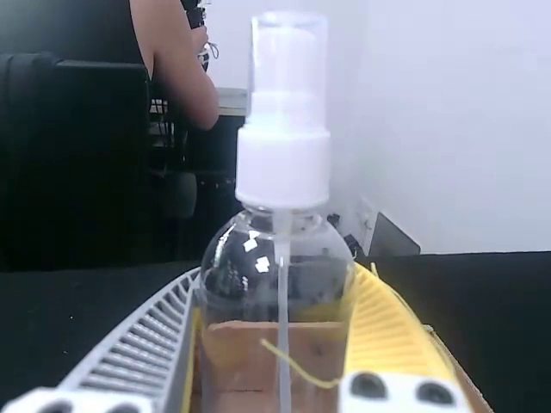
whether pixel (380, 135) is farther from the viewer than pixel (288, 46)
yes
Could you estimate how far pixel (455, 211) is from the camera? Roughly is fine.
I'd estimate 43 inches.
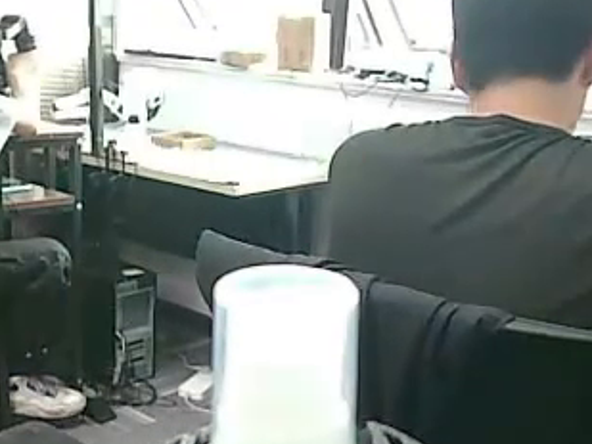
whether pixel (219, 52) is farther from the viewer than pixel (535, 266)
yes
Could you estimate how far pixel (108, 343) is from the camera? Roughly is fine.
I'd estimate 93 inches.
